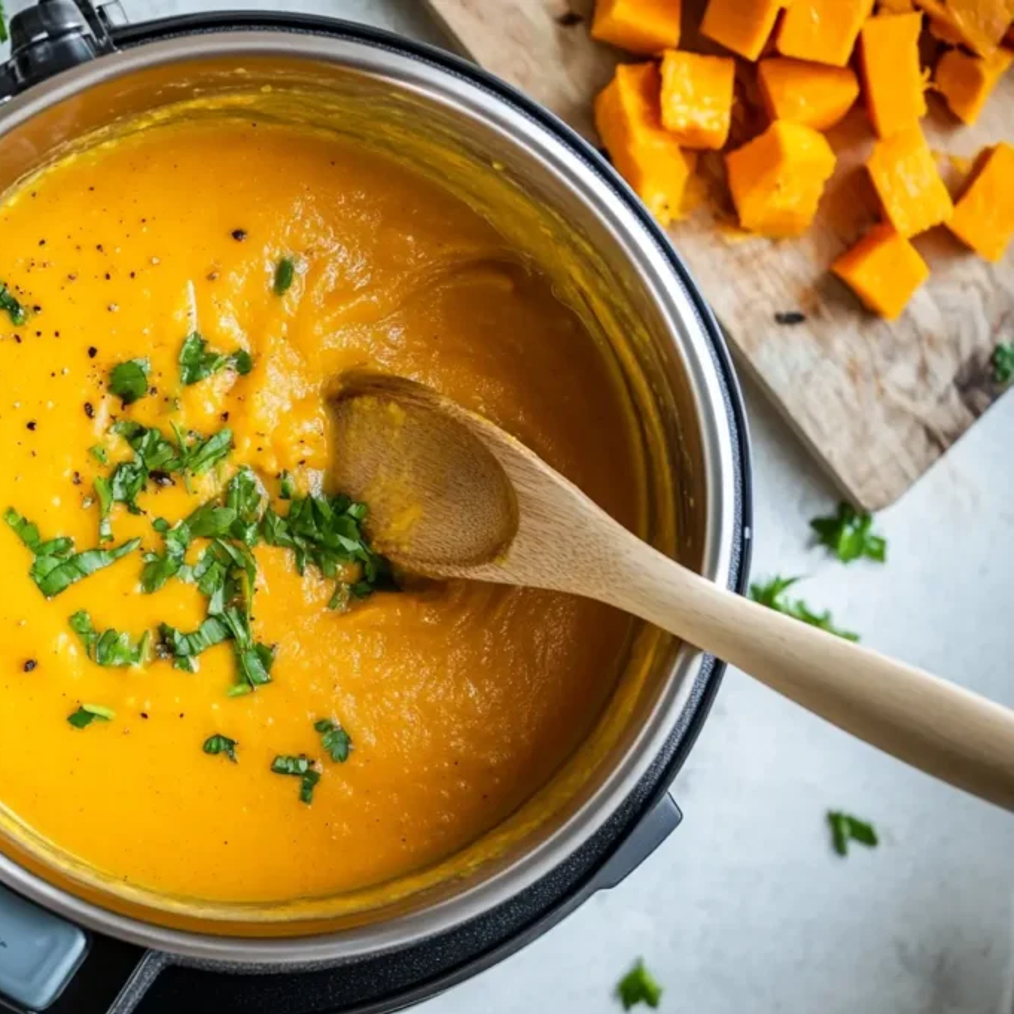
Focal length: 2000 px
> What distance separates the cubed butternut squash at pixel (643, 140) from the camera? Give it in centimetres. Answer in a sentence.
Measured from the camera, the cubed butternut squash at pixel (643, 140) is 56.5 centimetres away.
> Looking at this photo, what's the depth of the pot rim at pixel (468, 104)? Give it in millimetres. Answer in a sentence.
The camera is separated from the pot rim at pixel (468, 104) by 486 millimetres.
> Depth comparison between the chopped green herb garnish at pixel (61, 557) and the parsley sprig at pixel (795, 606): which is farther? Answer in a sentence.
Of the chopped green herb garnish at pixel (61, 557) and the parsley sprig at pixel (795, 606), the one with the larger depth is the parsley sprig.
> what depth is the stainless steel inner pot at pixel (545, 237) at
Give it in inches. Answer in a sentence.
The distance between the lens and the stainless steel inner pot at pixel (545, 237) is 20.4 inches.
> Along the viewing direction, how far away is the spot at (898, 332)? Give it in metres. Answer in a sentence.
The estimated depth of the spot at (898, 332) from the camera is 0.589 metres.
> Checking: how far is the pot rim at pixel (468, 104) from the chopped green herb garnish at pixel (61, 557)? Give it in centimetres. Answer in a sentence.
A straight line from the pot rim at pixel (468, 104) to the chopped green herb garnish at pixel (61, 557) would be 15.2 centimetres long.
